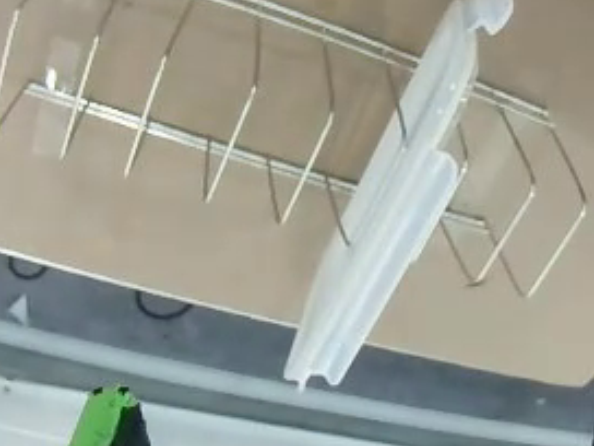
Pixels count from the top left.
the rack at x=129, y=95 distance from lens - 17.9 in
depth to the spot at pixel x=317, y=420 - 72.9 in
farther target (the spot at pixel x=127, y=208, the spot at pixel x=234, y=374) - The spot at pixel x=234, y=374
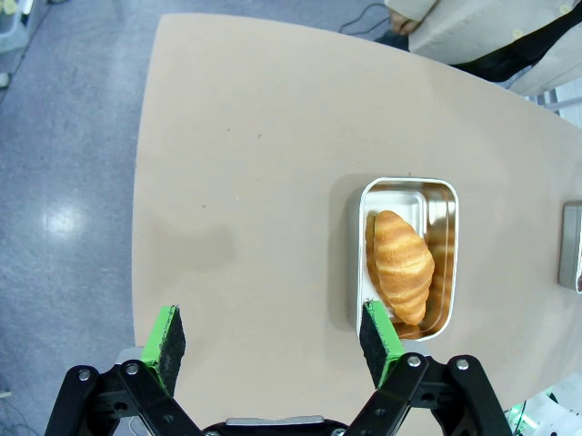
the container at x=408, y=183 distance from lens - 14.5 in
depth to the spot at pixel x=454, y=119 - 15.8 in
farther target (the spot at pixel x=539, y=137, the spot at pixel x=258, y=218) - The spot at pixel x=539, y=137
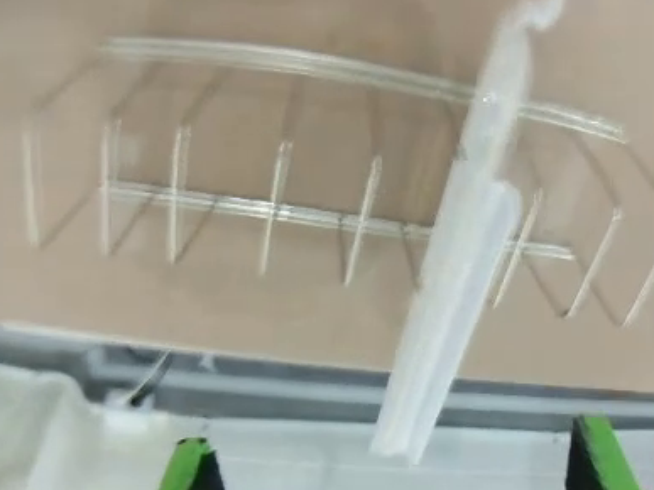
the spot at pixel x=352, y=408 distance from lens - 65.8 in
depth to the spot at pixel x=490, y=203 - 7.0 in
farther target (the spot at pixel x=59, y=482, the spot at pixel x=605, y=195) - The spot at pixel x=59, y=482
